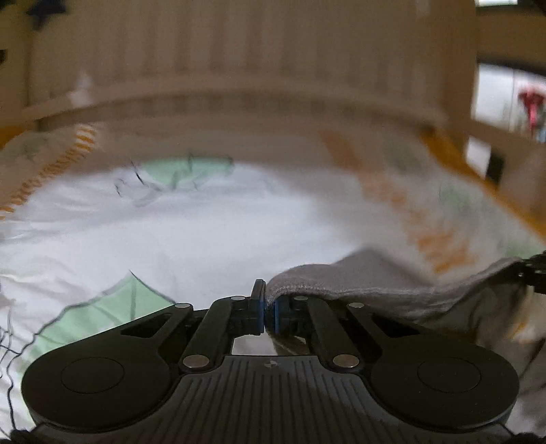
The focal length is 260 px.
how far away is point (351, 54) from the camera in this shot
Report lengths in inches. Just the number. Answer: 28.0
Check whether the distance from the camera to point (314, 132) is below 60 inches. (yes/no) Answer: Yes
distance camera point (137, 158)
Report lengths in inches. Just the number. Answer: 22.5
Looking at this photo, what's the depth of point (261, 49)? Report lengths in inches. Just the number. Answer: 27.1
